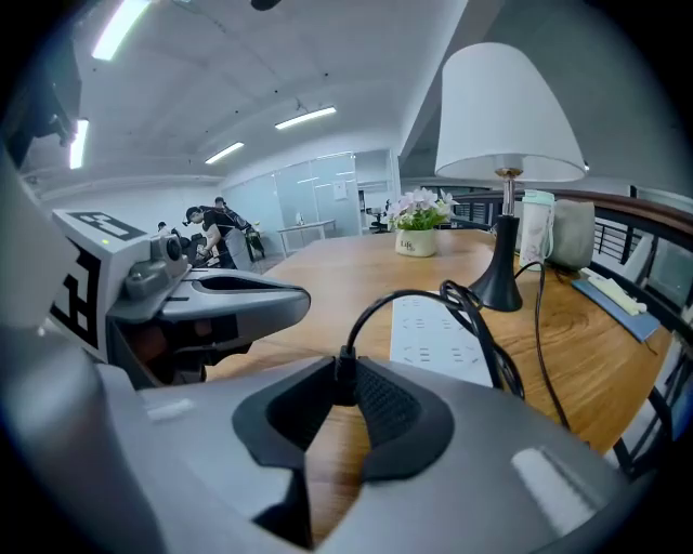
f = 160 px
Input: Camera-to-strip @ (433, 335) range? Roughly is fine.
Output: I'd estimate 16 cm.
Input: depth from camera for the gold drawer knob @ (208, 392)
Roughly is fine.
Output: I can't find the gold drawer knob in this picture.
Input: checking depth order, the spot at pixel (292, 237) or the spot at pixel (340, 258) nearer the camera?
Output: the spot at pixel (340, 258)
